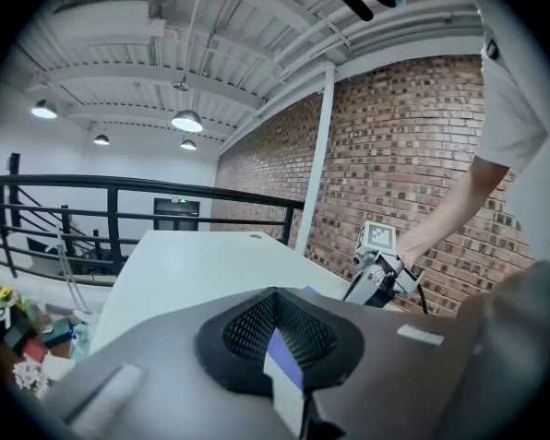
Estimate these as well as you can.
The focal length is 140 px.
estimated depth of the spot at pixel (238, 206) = 3.02 m
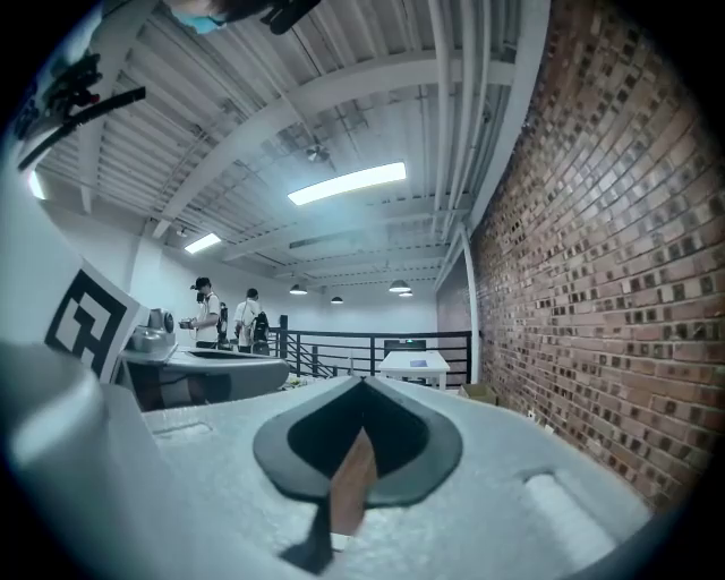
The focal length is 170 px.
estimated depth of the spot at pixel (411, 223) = 3.15 m
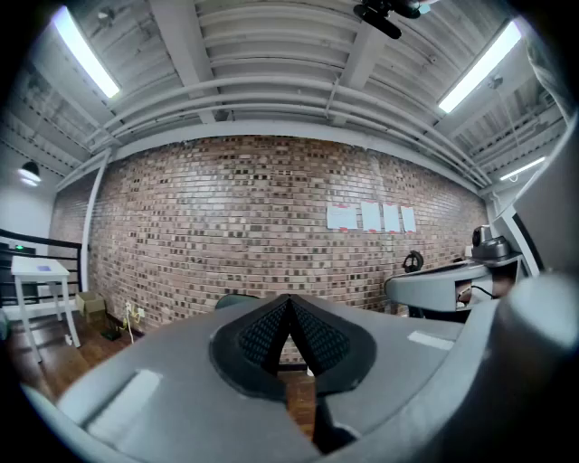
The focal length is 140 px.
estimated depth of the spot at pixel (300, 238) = 1.15 m
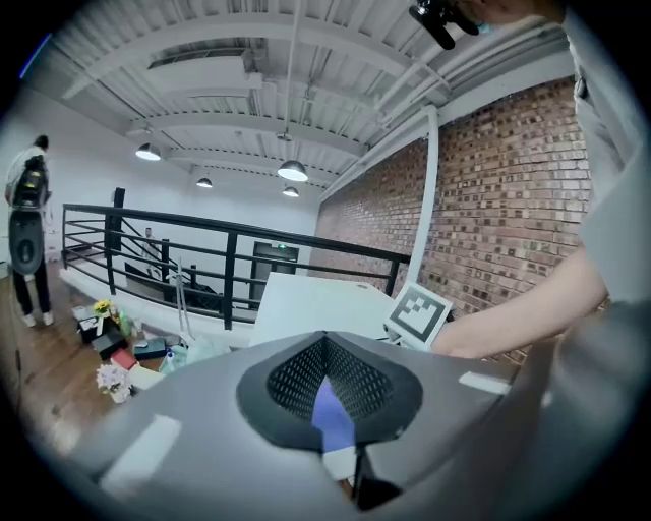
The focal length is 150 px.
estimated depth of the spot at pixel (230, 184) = 4.61 m
